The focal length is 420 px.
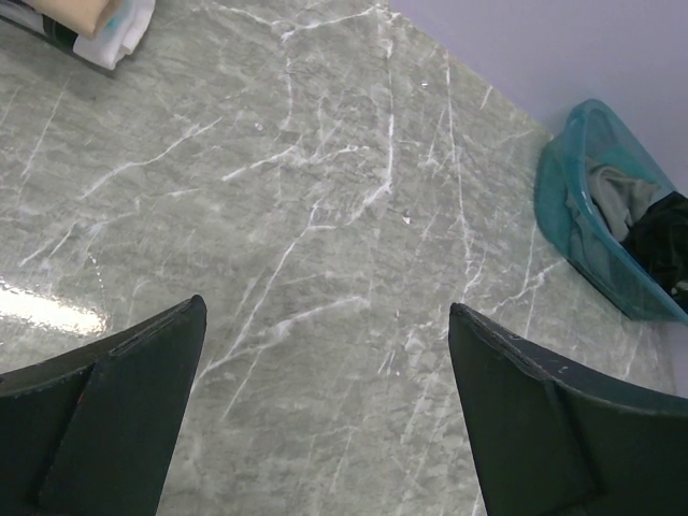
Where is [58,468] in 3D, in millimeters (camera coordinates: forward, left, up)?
(73, 50, -37)

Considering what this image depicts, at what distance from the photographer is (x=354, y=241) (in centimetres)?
40.0

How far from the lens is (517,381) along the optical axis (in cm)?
9.0

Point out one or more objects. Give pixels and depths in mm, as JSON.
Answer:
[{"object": "dark grey t-shirt", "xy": [613, 199], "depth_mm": 653}]

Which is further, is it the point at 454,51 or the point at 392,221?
the point at 454,51

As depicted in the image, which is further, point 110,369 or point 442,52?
point 442,52

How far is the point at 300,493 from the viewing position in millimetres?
310

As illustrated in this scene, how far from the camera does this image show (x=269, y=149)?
1.231 ft

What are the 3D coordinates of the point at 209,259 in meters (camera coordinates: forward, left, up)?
(0.320, 0.101, 0.001)

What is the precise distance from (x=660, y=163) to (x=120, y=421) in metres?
0.868

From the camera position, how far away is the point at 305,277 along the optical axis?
0.361m

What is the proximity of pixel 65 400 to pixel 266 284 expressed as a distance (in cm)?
26.5

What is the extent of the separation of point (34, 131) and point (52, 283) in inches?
4.10

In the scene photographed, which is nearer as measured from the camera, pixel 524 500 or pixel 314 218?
pixel 524 500

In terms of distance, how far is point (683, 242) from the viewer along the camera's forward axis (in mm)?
613

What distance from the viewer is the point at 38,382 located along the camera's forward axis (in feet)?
0.248

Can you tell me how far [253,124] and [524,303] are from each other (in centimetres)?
38.1

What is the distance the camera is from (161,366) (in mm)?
113
